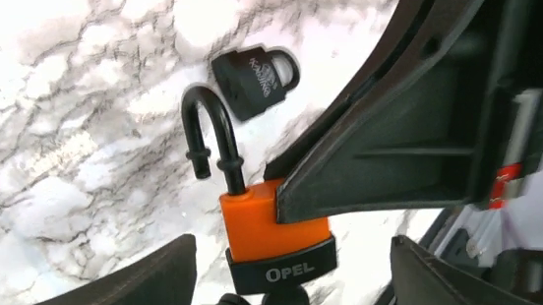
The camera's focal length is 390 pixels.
<question>Is the claim 'the smaller black padlock near column 254, row 79 is nearer the camera than the black curved shackle near column 225, row 137' true?
A. yes B. no</question>
<answer>B</answer>
<question>Suppose a laser rangefinder on the camera measures both. Which reflection returns later, the black curved shackle near column 225, row 137 or the smaller black padlock near column 254, row 79?
A. the smaller black padlock B. the black curved shackle</question>
<answer>A</answer>
